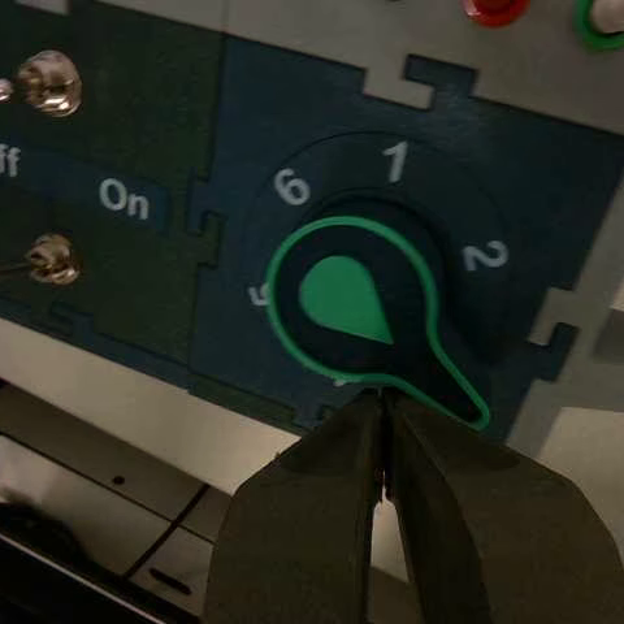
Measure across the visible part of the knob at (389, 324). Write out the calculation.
Actual size: about 3.9 cm
Endpoints: (297, 361), (442, 303)
Size in the image = sqrt((442 - 297)^2 + (361 - 303)^2) = 156 px
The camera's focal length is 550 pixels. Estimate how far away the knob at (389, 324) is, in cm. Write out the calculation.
Depth = focal length * actual size / size in the image = 550 * 3.9 / 156 = 13.8 cm
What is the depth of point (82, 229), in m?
0.169
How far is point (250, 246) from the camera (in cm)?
15.4
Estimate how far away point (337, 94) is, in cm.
13.2
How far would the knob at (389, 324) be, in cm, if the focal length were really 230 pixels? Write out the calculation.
Depth = focal length * actual size / size in the image = 230 * 3.9 / 156 = 5.8 cm
